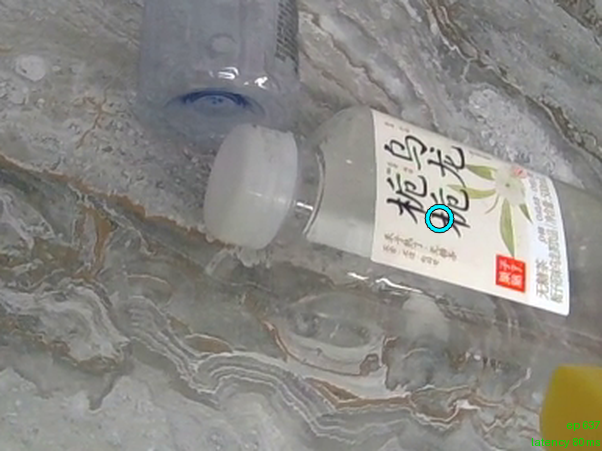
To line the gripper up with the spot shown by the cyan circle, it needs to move 6.7cm to the right.
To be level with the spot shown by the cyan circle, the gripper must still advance 10.7cm.
